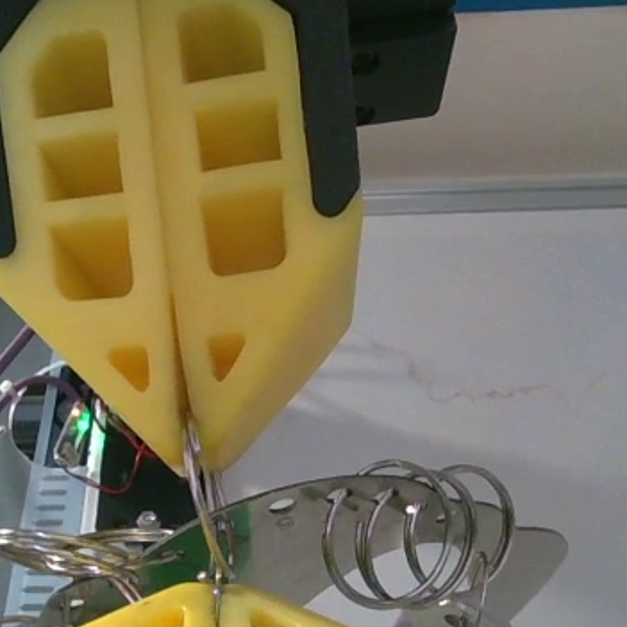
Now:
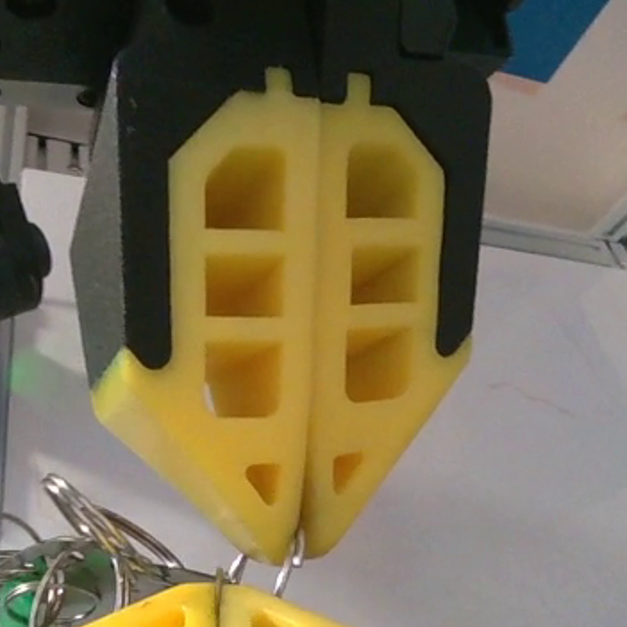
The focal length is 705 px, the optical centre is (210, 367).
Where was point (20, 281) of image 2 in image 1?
moved
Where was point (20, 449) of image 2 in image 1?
[234, 484]
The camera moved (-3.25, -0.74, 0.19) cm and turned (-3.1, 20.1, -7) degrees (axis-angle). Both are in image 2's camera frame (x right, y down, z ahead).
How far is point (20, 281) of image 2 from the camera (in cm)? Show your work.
In image 1: it moved, so can't triangulate
Estimated depth ≈ 35.8 cm
